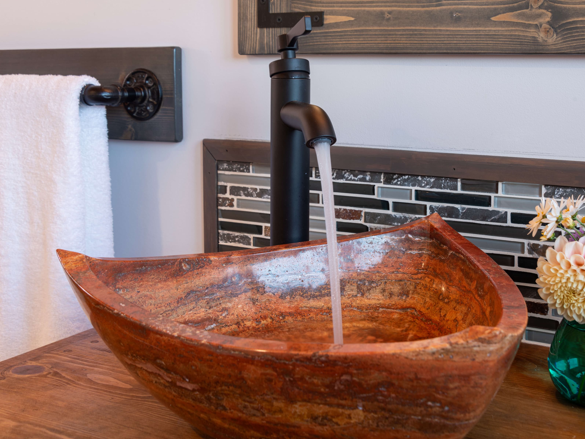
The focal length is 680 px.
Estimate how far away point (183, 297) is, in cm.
72.5
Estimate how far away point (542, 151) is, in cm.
87.8
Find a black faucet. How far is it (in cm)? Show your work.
Location: (292, 139)
Opposite edges: (290, 242), (296, 23)
Size in pixels = sqrt((296 - 290)^2 + (242 - 23)^2) = 219 px
Physical size ≈ 26.0 cm
Depth = focal length * physical size / size in pixels = 680 * 26.0 / 219 = 80.7 cm
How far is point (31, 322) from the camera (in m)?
1.039
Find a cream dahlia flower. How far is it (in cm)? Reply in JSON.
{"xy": [582, 277], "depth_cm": 67.3}
